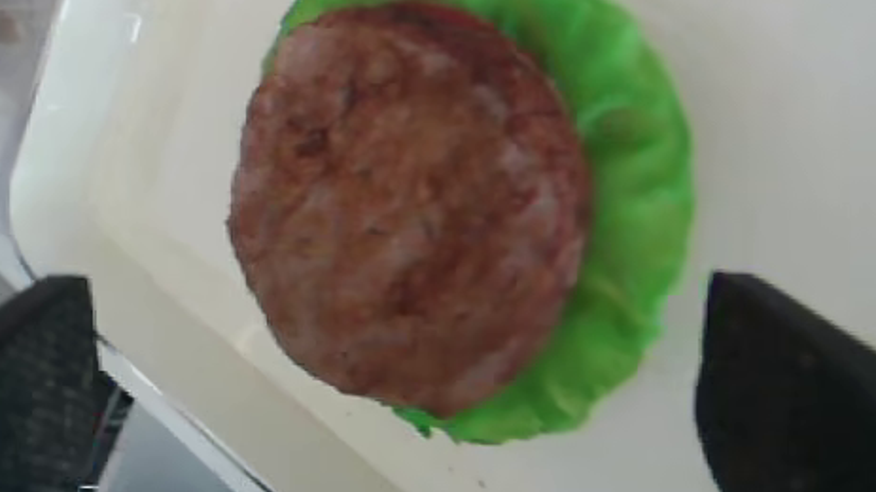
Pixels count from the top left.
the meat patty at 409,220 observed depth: 18.4 centimetres
